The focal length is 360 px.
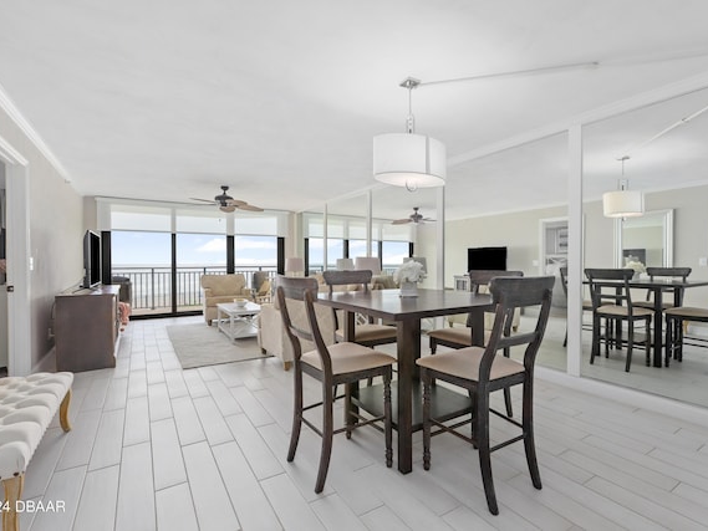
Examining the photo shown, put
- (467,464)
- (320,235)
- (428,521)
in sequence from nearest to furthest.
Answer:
(428,521) < (467,464) < (320,235)

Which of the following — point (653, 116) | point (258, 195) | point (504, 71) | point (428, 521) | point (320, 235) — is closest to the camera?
point (428, 521)

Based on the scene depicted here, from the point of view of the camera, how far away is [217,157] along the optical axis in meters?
4.52

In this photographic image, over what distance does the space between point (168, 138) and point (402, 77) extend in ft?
8.62

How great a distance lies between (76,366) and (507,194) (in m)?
6.54

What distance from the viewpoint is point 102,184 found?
6.00 metres

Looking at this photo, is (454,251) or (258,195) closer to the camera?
(258,195)

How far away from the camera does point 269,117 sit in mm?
3289

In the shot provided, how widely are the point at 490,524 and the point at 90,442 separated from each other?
2.33 meters

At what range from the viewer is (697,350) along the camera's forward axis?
401 centimetres

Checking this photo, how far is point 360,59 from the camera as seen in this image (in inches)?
90.0

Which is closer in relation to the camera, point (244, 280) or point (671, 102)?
point (671, 102)

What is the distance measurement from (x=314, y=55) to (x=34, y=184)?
11.2 feet

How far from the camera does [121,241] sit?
7.33m

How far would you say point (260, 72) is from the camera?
2490 mm

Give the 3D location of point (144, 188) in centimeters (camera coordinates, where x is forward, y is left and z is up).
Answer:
(628, 355, 131)

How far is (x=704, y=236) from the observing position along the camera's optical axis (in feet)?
15.7

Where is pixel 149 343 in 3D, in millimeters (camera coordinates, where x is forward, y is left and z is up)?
(5025, 2773, -1066)

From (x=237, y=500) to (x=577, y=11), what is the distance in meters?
2.92

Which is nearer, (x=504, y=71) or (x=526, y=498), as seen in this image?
(x=526, y=498)

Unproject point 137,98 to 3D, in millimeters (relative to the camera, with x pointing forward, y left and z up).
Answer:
(2891, 1692, 1306)

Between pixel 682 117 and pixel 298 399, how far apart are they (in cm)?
387

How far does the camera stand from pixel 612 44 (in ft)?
6.86
